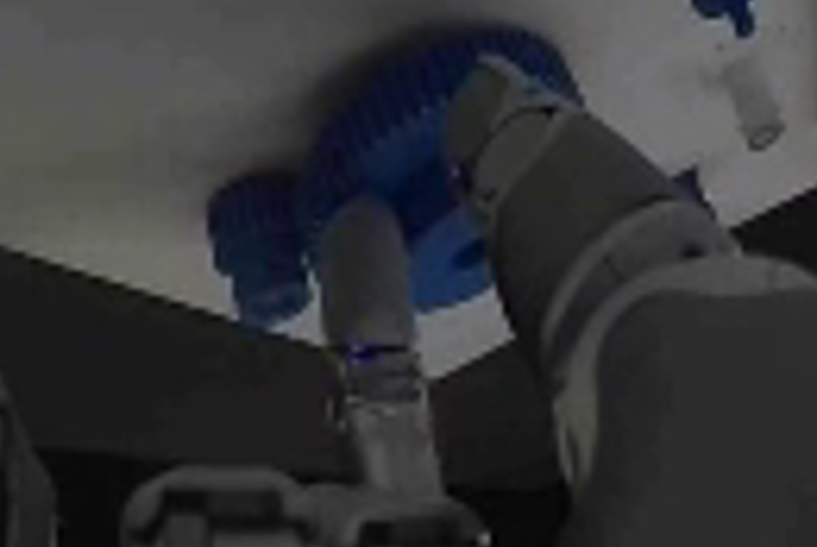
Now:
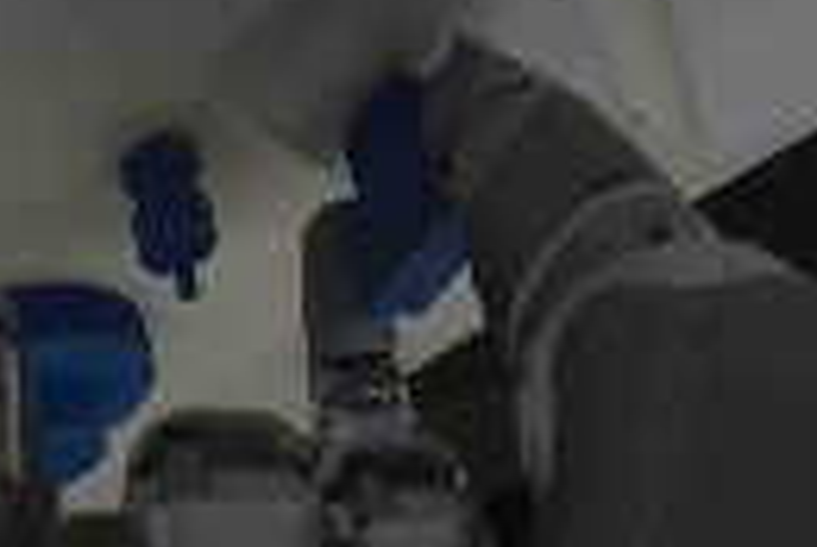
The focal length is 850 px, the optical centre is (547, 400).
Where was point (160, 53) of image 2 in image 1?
out of view
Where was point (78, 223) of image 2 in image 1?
out of view
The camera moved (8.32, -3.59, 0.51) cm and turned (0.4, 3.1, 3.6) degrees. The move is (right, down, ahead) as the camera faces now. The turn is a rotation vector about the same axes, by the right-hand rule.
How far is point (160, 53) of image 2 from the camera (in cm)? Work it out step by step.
Same point in image 1: out of view, so can't triangulate
Depth ≈ 11.4 cm
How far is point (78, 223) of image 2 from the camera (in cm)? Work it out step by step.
Same point in image 1: out of view, so can't triangulate
Depth ≈ 13.8 cm
